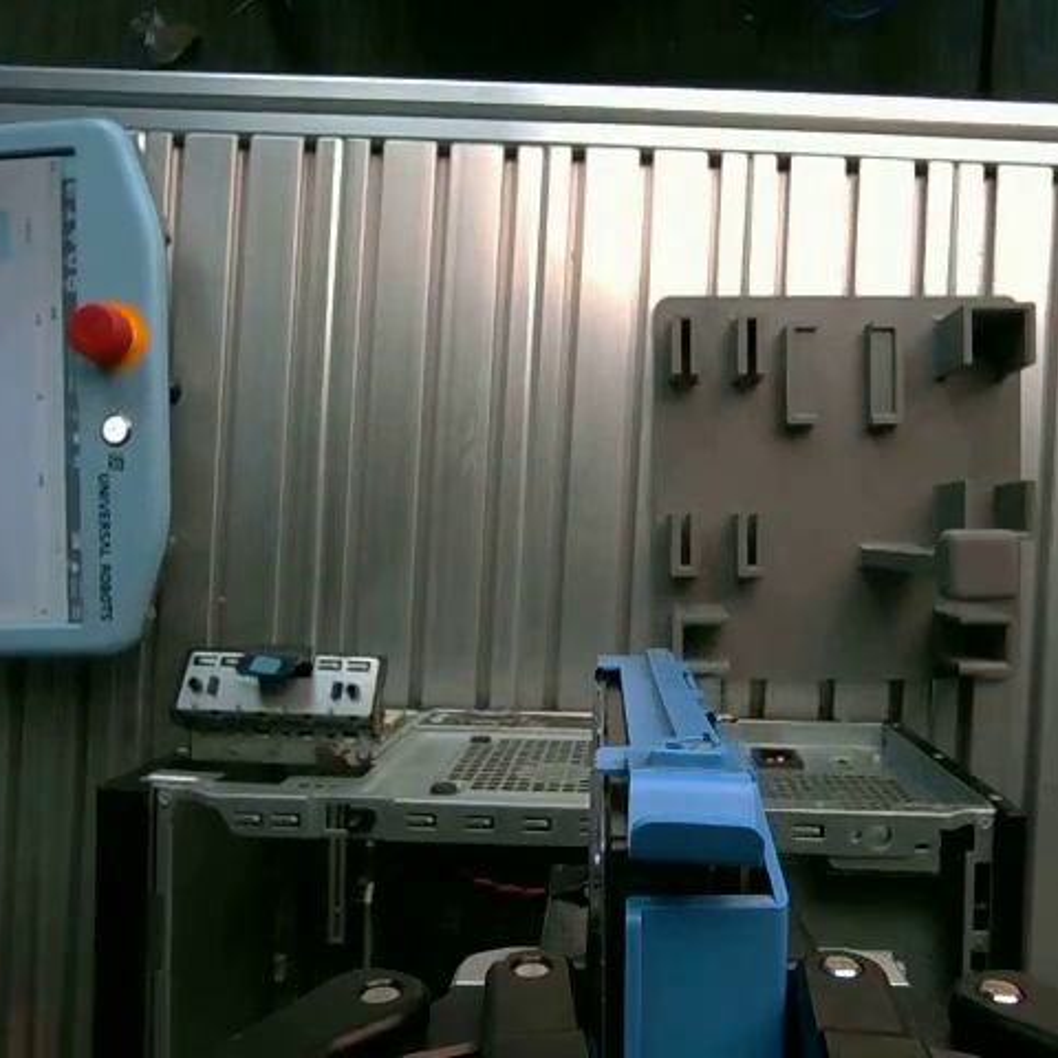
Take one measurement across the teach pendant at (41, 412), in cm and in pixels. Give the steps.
Physical size ≈ 29.1 cm
Endpoints: (41, 124), (41, 653)
Apparent size = 653 − 124 = 529 px
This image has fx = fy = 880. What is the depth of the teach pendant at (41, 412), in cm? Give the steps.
Depth = focal length × physical size / apparent size = 880 × 29.1 / 529 = 48.4 cm
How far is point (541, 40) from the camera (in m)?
1.356
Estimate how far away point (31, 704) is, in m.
0.512
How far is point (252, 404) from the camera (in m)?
0.510
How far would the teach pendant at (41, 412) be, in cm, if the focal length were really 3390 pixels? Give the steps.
Depth = focal length × physical size / apparent size = 3390 × 29.1 / 529 = 186.5 cm
